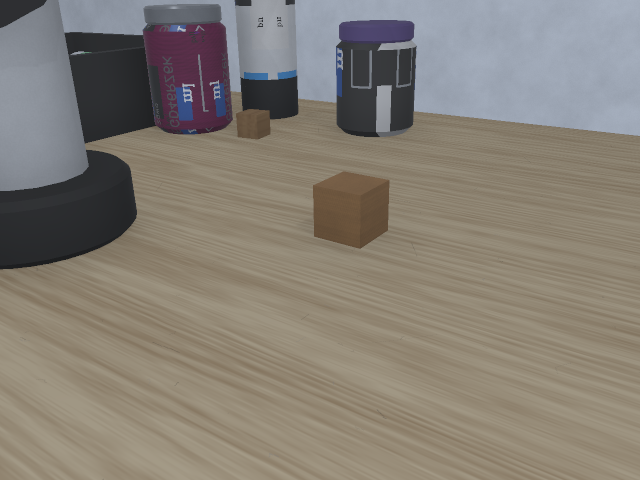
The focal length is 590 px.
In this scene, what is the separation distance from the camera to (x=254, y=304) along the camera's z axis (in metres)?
0.257

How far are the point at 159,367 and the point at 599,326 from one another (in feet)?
0.569

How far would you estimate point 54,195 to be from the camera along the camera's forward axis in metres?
0.289

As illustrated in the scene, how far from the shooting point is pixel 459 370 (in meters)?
0.211

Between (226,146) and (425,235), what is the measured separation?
244 mm

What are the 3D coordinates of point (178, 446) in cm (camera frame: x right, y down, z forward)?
(-4.3, 6.3, 17.9)

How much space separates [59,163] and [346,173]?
0.502 feet

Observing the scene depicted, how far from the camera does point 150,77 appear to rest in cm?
54.1

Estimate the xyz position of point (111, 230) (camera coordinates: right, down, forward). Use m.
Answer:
(-0.112, -0.005, 0.316)

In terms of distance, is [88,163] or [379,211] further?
[88,163]

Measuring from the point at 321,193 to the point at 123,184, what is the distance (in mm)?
110

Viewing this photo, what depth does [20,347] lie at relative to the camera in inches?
9.05

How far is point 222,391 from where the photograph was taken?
0.203 meters

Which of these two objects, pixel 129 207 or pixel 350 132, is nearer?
pixel 129 207

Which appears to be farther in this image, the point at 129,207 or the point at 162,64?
the point at 162,64

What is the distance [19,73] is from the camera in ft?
0.920

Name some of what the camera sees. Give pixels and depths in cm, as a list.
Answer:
- jar [188, 67]: 52.1 cm
- cube [253, 124]: 52.5 cm

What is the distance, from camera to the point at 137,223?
34.7cm
